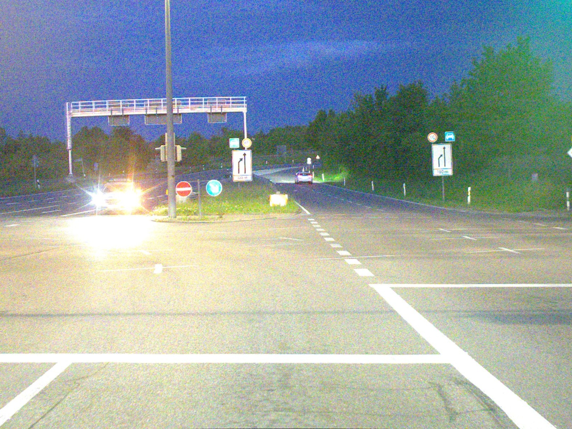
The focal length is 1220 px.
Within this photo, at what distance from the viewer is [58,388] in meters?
9.28

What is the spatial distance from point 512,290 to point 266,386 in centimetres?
895

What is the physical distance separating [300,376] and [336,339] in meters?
2.38

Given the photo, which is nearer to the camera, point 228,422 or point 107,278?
point 228,422

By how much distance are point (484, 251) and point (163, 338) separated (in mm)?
15744

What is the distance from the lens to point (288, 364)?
10534mm

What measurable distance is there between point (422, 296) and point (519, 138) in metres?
59.0

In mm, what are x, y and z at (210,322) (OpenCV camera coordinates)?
(-849, 1203, 13757)

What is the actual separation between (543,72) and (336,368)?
216ft

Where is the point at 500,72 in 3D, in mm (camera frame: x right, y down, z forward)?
(13141, -8628, 75033)

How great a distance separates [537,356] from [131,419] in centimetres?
434

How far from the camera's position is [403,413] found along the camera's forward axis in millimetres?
8333

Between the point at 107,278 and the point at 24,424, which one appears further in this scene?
the point at 107,278

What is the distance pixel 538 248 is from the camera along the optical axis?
1115 inches

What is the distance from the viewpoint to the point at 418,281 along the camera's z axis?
757 inches

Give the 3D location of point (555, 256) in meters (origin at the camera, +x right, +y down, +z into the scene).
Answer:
(5.58, 0.88, 25.45)

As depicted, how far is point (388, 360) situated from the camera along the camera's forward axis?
10.7m

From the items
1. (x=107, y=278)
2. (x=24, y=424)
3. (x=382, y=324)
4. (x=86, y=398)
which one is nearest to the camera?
(x=24, y=424)

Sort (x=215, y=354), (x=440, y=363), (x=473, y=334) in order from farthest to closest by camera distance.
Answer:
(x=473, y=334) > (x=215, y=354) > (x=440, y=363)

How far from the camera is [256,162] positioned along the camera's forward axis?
78.7m

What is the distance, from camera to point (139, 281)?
1892 centimetres

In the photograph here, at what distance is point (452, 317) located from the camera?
46.6ft
